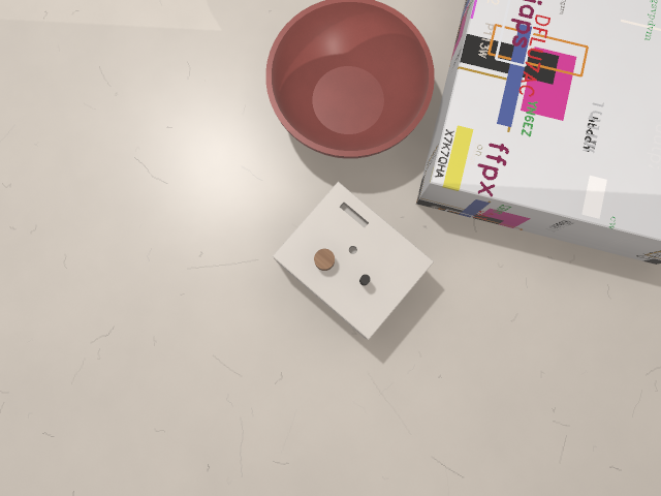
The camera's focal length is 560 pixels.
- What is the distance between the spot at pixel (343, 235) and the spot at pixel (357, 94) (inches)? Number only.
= 4.3
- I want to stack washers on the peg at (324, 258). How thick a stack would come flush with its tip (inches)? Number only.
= 0.4
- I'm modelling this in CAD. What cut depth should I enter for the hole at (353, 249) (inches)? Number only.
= 0.2
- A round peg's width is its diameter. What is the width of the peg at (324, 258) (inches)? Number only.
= 0.5
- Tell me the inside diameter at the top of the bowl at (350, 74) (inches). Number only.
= 3.9
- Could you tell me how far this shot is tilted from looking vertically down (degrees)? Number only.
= 8
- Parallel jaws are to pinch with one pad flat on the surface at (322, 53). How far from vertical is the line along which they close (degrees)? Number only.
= 46
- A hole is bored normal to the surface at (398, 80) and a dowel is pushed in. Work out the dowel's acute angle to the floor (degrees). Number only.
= 44
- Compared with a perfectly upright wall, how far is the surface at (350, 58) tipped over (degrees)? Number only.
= 49
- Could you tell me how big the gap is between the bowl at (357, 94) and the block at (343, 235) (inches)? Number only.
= 0.6
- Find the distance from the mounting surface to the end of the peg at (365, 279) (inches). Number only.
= 0.5
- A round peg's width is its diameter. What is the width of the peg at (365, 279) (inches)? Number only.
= 0.2
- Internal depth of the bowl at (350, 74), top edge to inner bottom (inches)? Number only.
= 1.5
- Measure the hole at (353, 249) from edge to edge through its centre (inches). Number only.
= 0.2
